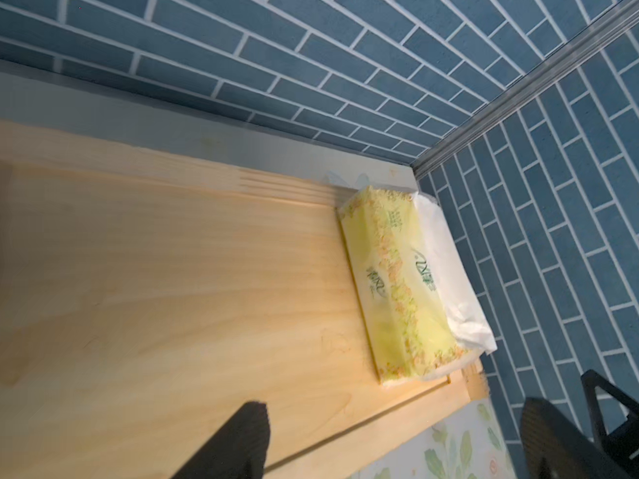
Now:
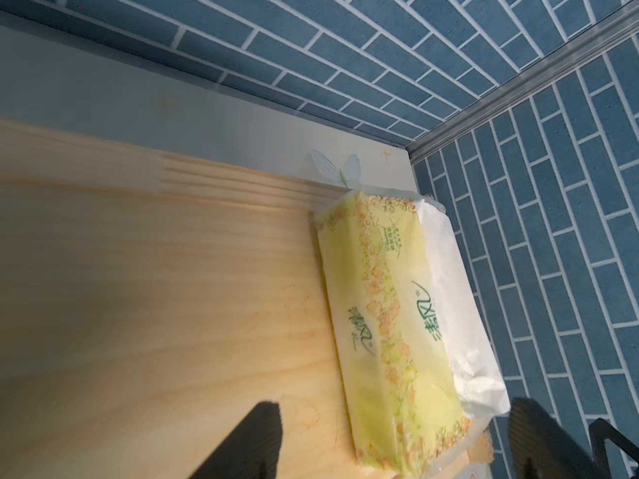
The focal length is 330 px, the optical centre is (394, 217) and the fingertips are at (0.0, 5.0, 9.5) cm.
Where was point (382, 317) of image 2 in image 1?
[390, 269]
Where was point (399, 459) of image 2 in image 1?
[408, 365]
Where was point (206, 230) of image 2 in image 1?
[266, 217]
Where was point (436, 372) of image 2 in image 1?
[432, 310]
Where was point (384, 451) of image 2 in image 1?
[397, 363]
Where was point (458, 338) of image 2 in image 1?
[451, 293]
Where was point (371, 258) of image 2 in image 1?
[380, 230]
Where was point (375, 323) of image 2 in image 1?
[385, 274]
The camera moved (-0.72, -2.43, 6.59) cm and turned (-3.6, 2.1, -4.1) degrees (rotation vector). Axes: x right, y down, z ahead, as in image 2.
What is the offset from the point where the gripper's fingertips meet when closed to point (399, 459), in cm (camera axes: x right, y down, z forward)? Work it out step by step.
In image 1: (408, 365)
Lens distortion: small
Corrected for the turn = (408, 365) rotated by (3.6, -2.1, 4.1) degrees = (386, 341)
Disparity in y = 341 − 459 = -118 px
Pixels from centre = 341 − 217 = 124 px
Depth = (focal length × move down − pixels from centre × move ahead) ÷ disparity = (330 × (-2.43) − 124 × 6.59) ÷ (-118) = (-801.9 − 817.16) ÷ (-118) = -1619.06 ÷ (-118) = 13.7 cm
Right of the camera ≈ 0.2 cm
Down from the camera ≈ 9.4 cm
From the fingertips = (right, down, depth) − fingertips = (0.2, 9.4, 13.7) − (0.0, 5.0, 9.5) = (0.2, 4.4, 4.2) cm
If I closed now, would that point be between the fingertips? no
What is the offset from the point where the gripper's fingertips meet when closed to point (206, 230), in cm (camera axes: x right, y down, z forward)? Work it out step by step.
In image 1: (266, 217)
Lens distortion: small
Corrected for the turn = (266, 217) rotated by (3.6, -2.1, 4.1) degrees = (253, 186)
Disparity in x = 253 − 206 = 47 px
Pixels from centre = 253 − 394 = -141 px
Depth = (focal length × move right − pixels from centre × move ahead) ÷ disparity = (330 × (-0.72) − (-141) × 6.59) ÷ 47 = (-237.6 − (-929.19)) ÷ 47 = 691.59 ÷ 47 = 14.7 cm
Right of the camera = (x − centre x) × depth ÷ focal length = (206 − 394) × 14.7 ÷ 330 = -8.4 cm
Down from the camera = (y − centre y) × depth ÷ focal length = (230 − 217) × 14.7 ÷ 330 = 0.6 cm
From the fingertips = (right, down, depth) − fingertips = (-8.4, 0.6, 14.7) − (0.0, 5.0, 9.5) = (-8.4, -4.4, 5.2) cm
If I closed now, would that point be between the fingertips? no
